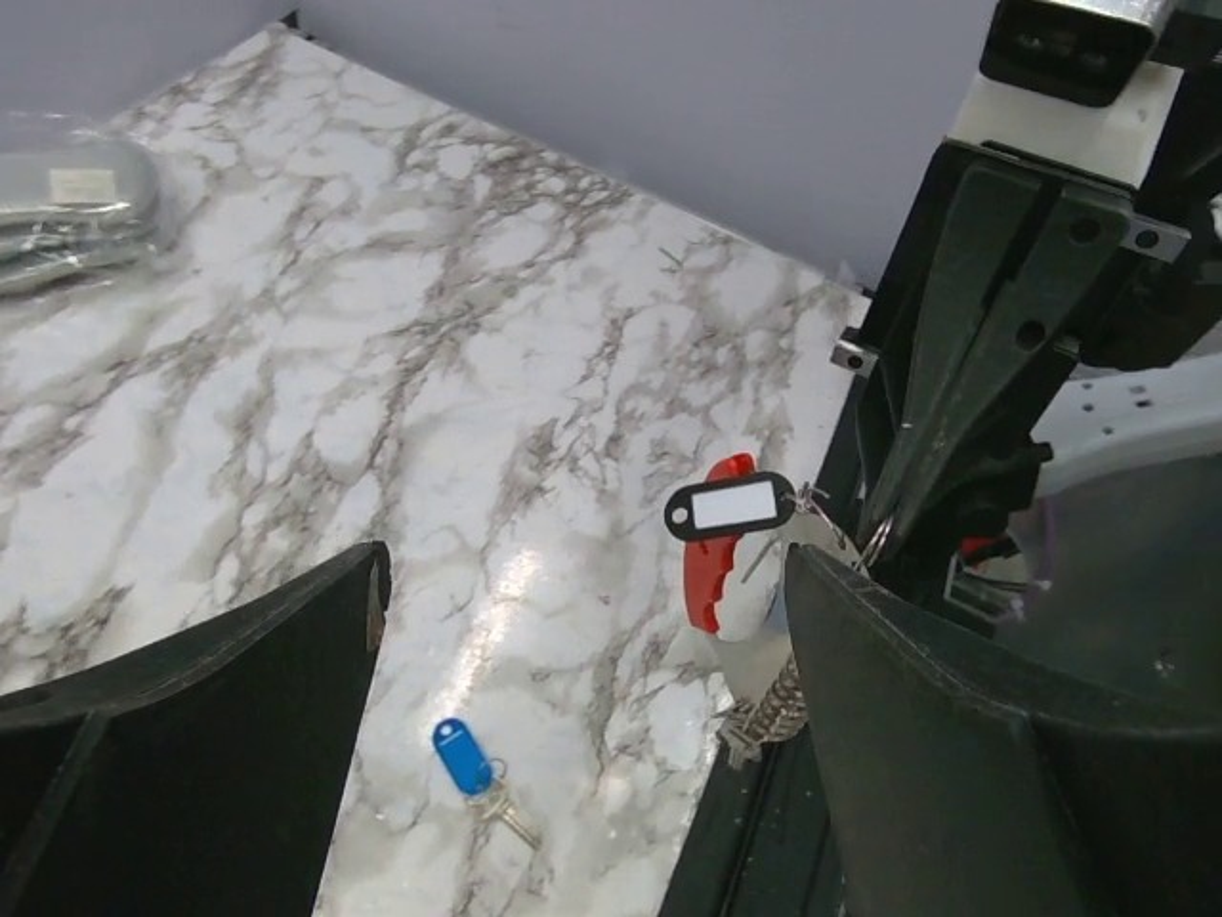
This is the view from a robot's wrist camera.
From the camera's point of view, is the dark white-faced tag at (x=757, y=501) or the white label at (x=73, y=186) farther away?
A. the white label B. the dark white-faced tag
A

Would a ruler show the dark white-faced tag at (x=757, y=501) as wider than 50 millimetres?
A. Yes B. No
B

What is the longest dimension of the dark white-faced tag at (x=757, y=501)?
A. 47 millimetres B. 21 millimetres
A

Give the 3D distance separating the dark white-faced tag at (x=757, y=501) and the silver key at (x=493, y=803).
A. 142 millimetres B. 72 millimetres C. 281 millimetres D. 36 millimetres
C

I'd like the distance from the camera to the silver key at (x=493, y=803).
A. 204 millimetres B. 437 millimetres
B

